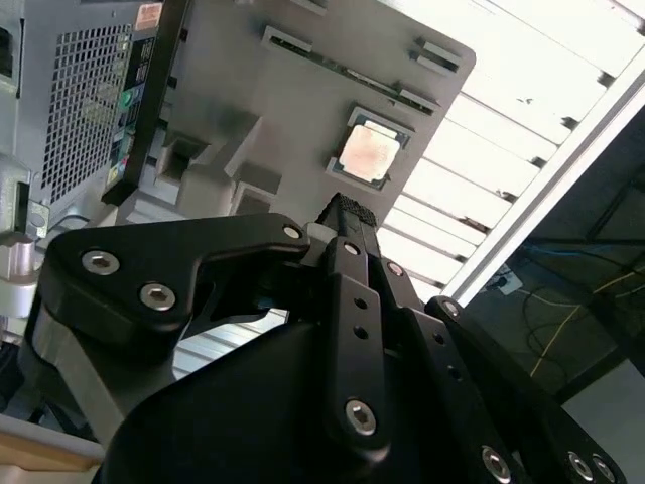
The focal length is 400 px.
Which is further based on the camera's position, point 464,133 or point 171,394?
point 464,133

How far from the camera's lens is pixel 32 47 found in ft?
0.579

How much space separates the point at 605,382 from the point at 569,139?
1717mm

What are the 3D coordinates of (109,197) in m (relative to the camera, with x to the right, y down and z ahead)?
(-0.182, -0.036, 0.341)

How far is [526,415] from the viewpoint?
3.70 inches

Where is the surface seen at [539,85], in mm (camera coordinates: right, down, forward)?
(181, -127, 327)

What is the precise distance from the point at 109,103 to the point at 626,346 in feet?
5.080

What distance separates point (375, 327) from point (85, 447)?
1197 millimetres

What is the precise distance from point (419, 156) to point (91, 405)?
1.086 feet

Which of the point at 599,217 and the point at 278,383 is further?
the point at 599,217

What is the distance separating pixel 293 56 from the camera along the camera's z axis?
299mm

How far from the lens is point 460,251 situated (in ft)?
1.361

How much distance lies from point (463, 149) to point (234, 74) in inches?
8.21

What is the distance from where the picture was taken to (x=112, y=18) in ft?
0.763

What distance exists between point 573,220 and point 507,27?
118.5 centimetres

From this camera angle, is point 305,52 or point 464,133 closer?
point 305,52

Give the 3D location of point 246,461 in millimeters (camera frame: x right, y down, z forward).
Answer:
(-11, 32, 58)

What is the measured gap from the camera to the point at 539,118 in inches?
13.42

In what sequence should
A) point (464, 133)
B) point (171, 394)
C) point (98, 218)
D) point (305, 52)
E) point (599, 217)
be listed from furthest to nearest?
point (599, 217) → point (464, 133) → point (98, 218) → point (305, 52) → point (171, 394)

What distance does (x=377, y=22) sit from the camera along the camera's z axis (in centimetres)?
30.2

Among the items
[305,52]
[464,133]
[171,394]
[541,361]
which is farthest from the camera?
[541,361]

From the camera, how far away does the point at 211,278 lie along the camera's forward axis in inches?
3.74

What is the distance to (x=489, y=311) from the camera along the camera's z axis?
1512 mm
